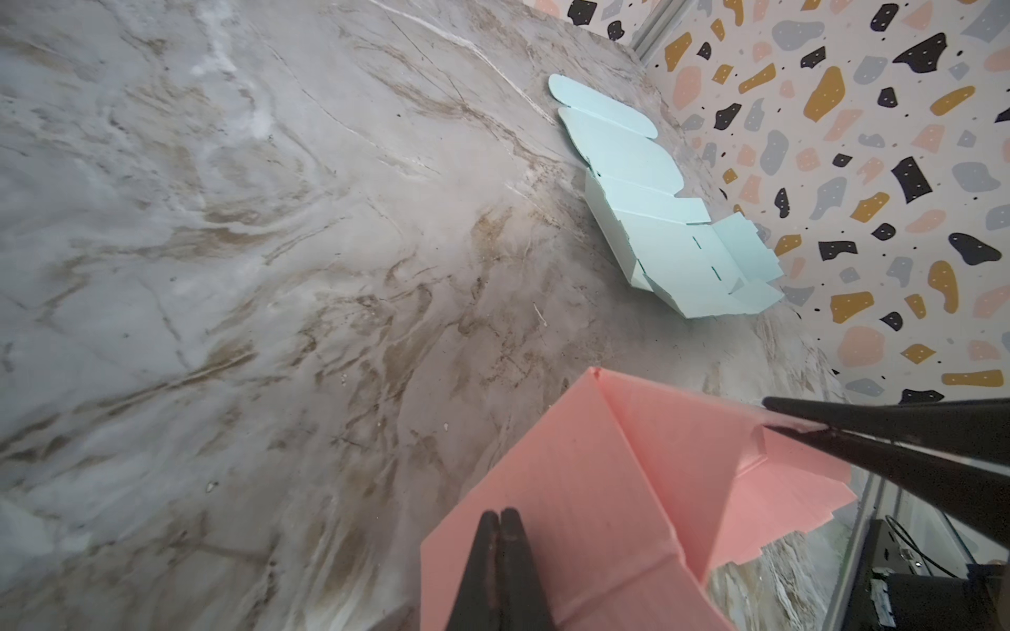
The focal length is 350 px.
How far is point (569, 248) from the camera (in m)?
0.32
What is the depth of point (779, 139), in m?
0.57
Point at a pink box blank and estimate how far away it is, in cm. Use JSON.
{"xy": [626, 489], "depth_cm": 7.8}
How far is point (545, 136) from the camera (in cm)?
36.9
